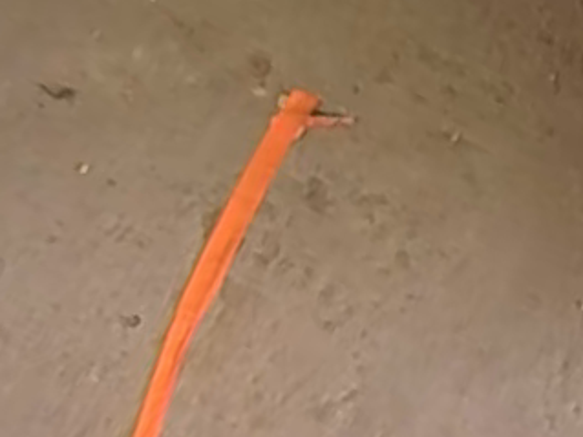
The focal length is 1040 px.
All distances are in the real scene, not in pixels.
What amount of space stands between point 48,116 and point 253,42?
14.3 cm

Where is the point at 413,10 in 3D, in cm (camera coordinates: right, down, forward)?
(8.5, -14.4, 72.3)

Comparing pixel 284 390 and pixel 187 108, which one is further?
pixel 187 108

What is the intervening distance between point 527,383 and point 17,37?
15.98 inches

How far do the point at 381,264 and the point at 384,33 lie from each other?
168 mm

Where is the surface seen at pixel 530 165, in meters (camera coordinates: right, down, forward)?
(0.156, -0.035, 0.668)

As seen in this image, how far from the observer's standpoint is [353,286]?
0.648 metres

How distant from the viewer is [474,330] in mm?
632

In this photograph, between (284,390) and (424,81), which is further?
(424,81)

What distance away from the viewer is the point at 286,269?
0.655 meters

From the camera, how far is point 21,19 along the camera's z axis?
2.392 ft

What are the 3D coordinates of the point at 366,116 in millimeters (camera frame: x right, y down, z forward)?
(50, -67, 690)

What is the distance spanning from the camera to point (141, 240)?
66.5 centimetres

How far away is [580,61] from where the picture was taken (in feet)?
2.294

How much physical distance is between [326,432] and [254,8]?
0.296m

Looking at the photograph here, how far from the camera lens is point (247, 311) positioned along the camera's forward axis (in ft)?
2.125

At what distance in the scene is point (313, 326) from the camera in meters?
0.640

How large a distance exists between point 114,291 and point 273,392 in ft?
0.392

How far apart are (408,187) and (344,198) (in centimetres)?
4.2

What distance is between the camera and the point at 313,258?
65.7 cm
